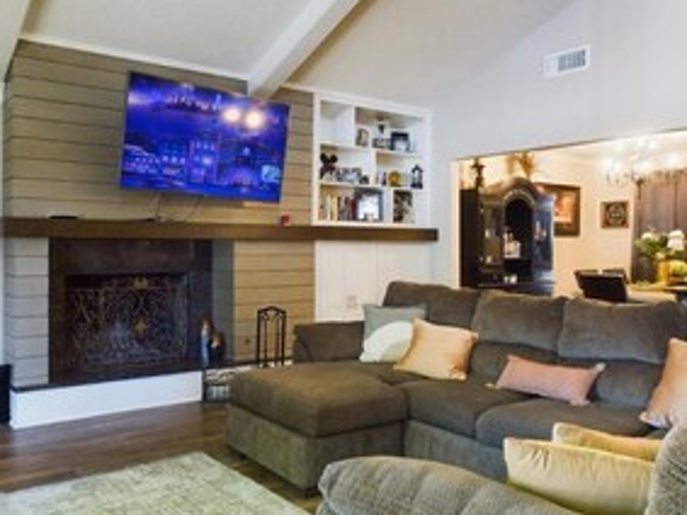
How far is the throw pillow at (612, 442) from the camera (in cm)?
156.5
